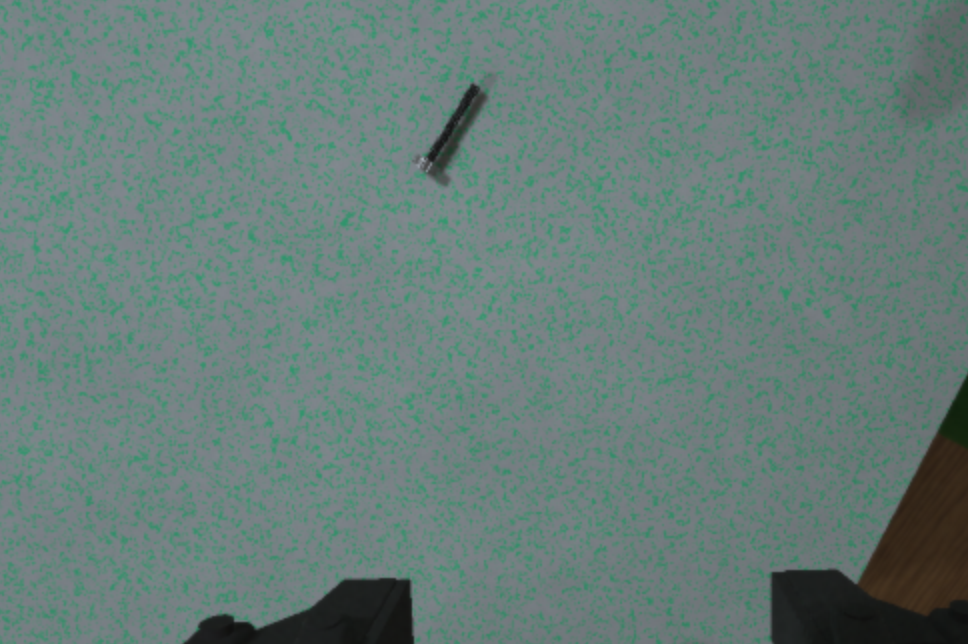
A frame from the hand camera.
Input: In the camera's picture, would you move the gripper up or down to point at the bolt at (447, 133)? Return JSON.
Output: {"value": "up"}
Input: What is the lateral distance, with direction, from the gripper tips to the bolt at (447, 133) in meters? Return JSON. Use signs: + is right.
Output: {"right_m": -0.047}
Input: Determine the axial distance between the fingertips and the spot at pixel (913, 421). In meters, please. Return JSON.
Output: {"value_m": 0.151}
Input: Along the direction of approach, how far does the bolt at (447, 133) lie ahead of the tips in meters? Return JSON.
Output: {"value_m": 0.138}
